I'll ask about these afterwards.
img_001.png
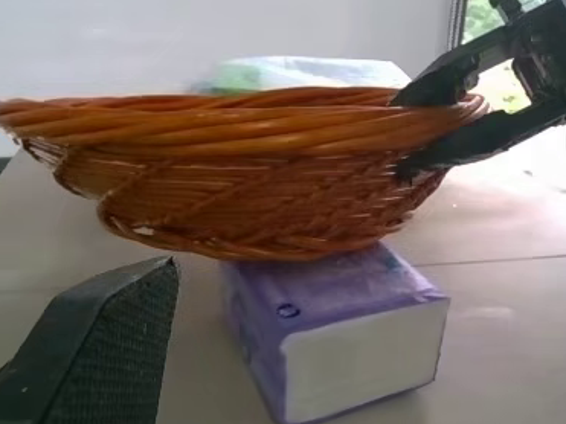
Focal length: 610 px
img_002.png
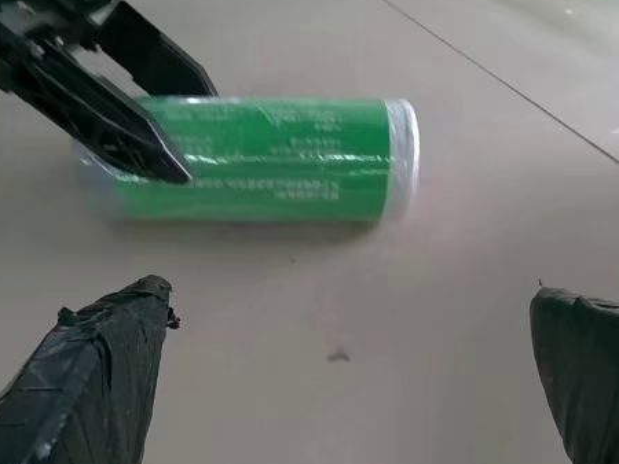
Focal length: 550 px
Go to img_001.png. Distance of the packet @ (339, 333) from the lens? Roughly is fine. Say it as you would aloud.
twenty-seven centimetres
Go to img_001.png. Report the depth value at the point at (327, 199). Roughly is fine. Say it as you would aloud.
twenty-seven centimetres
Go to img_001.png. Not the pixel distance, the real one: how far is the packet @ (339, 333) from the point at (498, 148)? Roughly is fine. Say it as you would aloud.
eleven centimetres
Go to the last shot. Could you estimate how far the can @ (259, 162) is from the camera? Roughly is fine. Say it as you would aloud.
twenty-three centimetres
